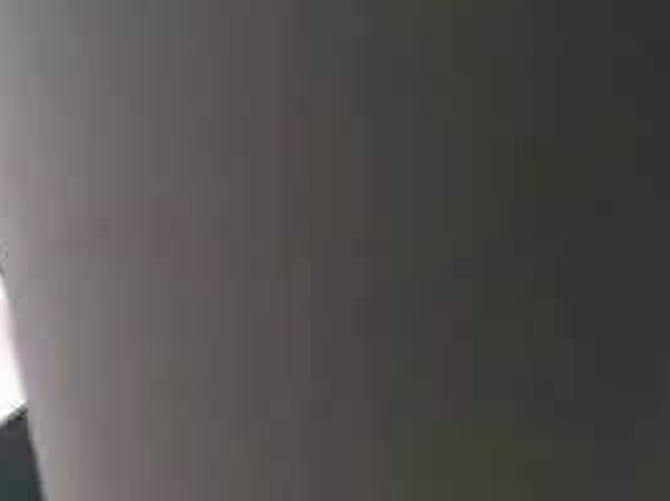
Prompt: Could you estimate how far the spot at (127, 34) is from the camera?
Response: 4.7 cm or so.

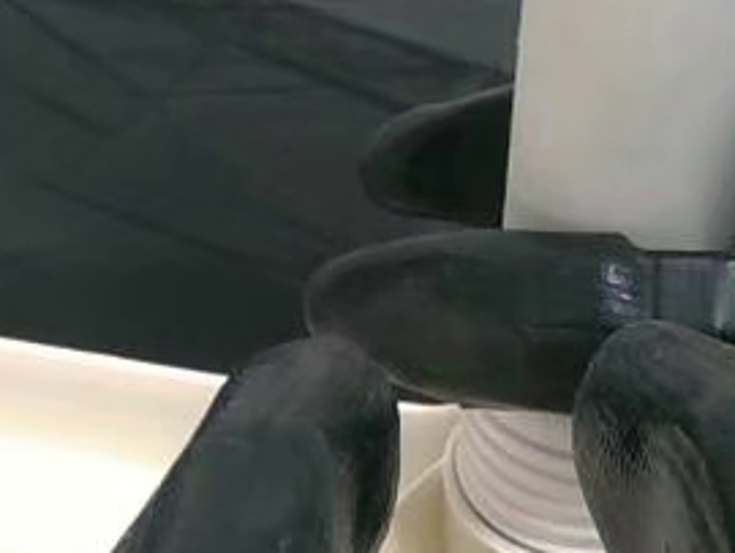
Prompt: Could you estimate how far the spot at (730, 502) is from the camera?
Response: 6.7 cm or so.

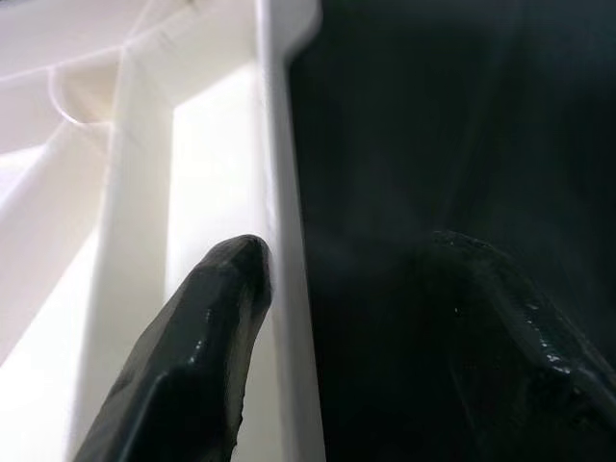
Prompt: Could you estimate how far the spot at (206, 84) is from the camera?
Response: 17.0 cm or so.

